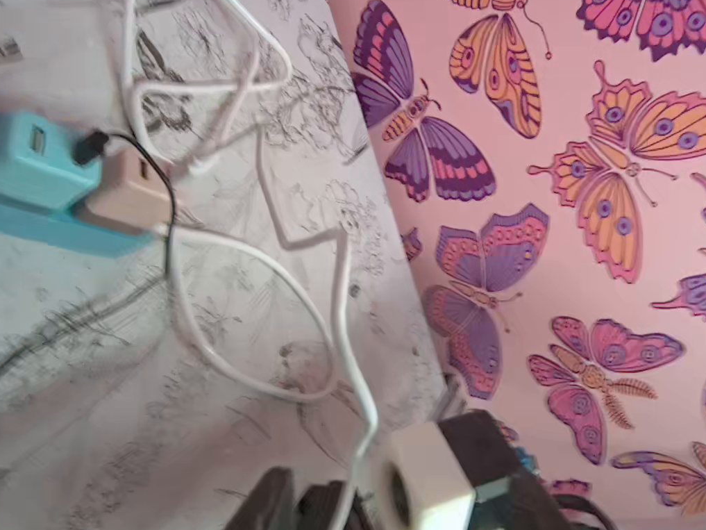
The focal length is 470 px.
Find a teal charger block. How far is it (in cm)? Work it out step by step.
Position in the image: (20, 165)
Opposite edges: (22, 203), (48, 121)
Size in the image = √((48 − 22)² + (203 − 121)²) = 86 px
True size ≈ 4.0 cm
Distance from the camera = focal length × true size / size in the image = 470 × 4.0 / 86 = 21.9 cm
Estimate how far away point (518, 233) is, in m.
0.685
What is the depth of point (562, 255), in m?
0.668
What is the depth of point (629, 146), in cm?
61.3
